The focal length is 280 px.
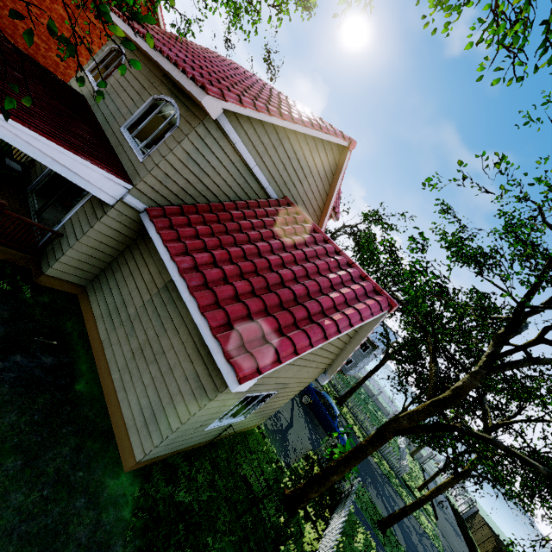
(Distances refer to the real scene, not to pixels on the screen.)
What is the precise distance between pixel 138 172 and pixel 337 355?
8241 mm

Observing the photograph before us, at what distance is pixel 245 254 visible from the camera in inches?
277

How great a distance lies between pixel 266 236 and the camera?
7.86 meters

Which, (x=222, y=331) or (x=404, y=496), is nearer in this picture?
(x=222, y=331)

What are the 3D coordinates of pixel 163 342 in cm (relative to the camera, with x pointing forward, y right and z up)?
(621, -253, -150)

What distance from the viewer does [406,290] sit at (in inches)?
286

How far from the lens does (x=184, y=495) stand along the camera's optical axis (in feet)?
20.0

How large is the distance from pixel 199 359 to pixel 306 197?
737 cm

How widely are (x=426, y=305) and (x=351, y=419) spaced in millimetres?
21788

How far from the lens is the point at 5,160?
817 centimetres

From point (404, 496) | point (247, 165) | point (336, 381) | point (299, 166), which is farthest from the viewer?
point (336, 381)

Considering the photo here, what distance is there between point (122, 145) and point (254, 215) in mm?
4030

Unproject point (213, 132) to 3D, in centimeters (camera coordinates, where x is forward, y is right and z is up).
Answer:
(686, -155, 357)

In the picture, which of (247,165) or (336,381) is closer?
(247,165)

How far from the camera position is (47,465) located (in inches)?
182

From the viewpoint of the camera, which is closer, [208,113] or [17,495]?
[17,495]

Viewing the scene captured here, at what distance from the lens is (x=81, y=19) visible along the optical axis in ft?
49.5

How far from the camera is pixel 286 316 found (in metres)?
5.90

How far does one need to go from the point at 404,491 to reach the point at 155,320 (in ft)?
86.7

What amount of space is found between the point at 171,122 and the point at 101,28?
11205mm

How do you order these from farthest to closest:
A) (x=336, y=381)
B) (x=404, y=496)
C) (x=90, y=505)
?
(x=336, y=381), (x=404, y=496), (x=90, y=505)

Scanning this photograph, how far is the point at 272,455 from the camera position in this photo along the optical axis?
10438mm

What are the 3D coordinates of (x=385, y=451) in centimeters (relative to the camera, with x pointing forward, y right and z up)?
(2528, 999, -1608)
